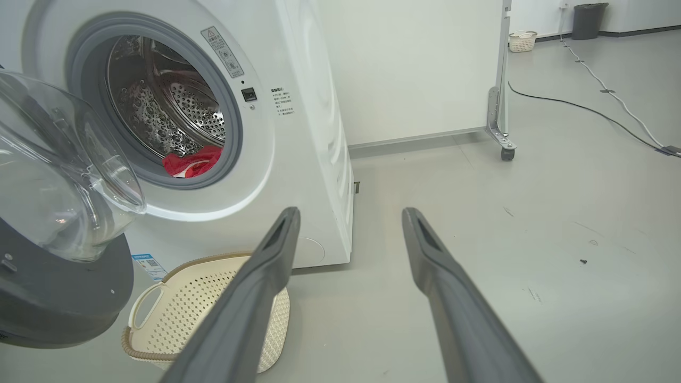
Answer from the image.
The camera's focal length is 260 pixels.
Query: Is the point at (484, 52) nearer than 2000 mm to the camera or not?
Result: Yes
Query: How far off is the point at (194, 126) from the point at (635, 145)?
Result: 1464 mm
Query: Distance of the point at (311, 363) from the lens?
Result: I'd say 527 mm.
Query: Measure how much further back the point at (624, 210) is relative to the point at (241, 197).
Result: It's 90 mm farther away.
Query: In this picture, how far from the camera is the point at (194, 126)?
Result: Approximately 758 mm.
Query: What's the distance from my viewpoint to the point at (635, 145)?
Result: I'd say 882 mm.
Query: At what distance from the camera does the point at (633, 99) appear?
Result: It's 1158 mm away.
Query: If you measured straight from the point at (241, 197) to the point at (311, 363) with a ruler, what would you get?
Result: Somewhere around 375 mm.
